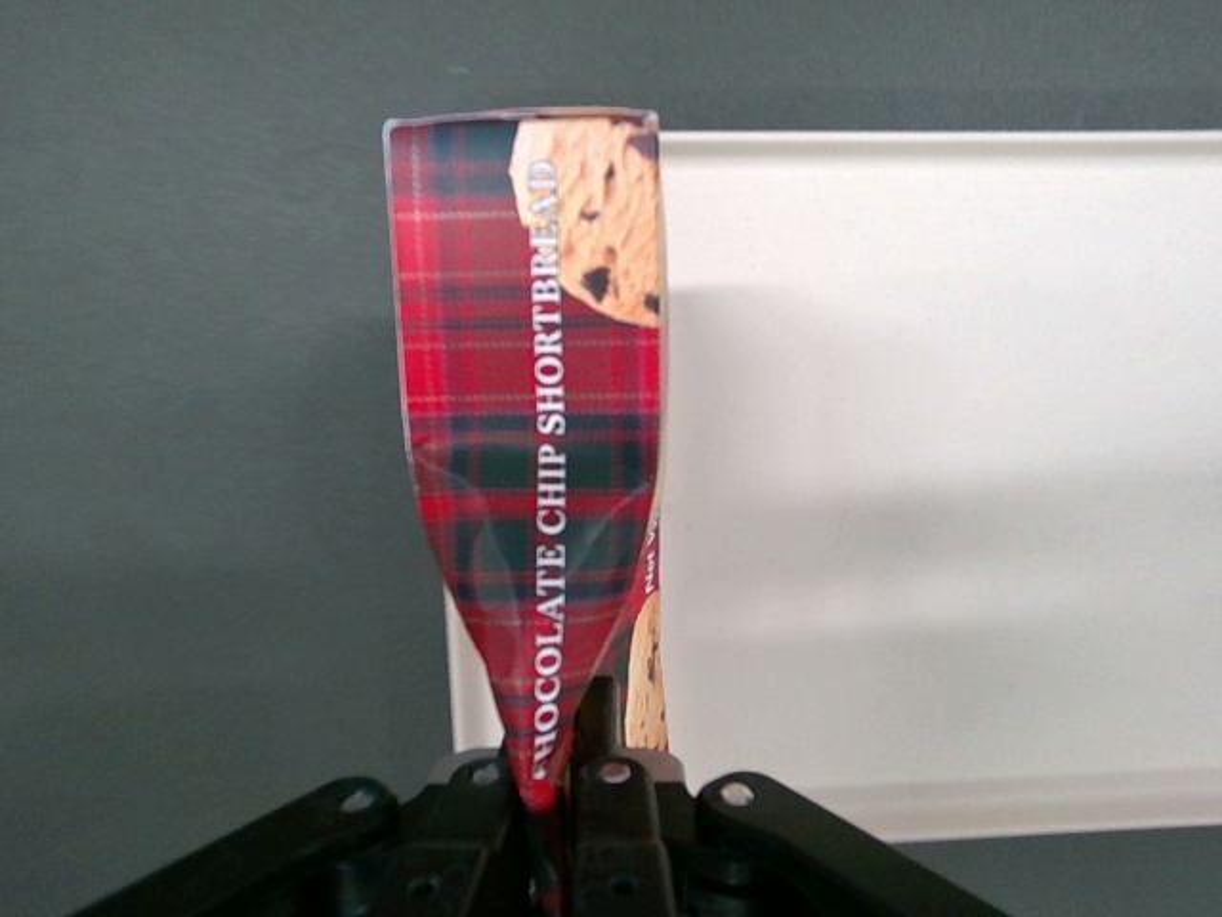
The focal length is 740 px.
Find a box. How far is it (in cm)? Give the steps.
Location: (539, 440)
Edge pixels: (519, 113), (555, 790)
Size in the image = sqrt((555 - 519)**2 + (790 - 113)**2) = 678 px
True size ~ 9.9 cm
Distance = focal length * true size / size in the image = 740 * 9.9 / 678 = 10.8 cm
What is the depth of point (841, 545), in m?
0.296
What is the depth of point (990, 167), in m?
0.274
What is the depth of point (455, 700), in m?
0.290
